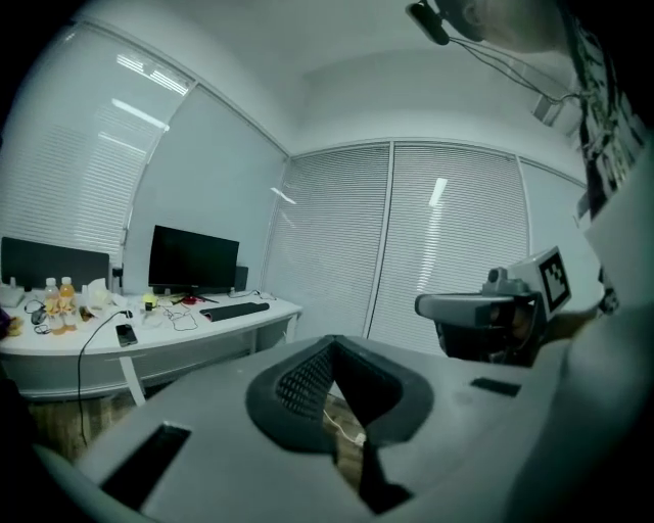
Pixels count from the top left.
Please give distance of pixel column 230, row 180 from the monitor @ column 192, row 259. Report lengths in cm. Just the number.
76.3
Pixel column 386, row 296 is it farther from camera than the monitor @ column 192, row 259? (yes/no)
yes
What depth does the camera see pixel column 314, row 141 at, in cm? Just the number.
156.3
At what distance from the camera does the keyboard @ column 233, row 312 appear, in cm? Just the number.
92.7
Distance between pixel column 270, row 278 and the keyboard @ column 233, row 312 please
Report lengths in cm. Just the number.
70.1
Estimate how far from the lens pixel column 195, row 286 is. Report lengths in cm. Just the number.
88.4
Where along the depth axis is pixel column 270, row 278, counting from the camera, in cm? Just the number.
161.0
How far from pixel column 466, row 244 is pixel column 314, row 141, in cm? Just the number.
188.8
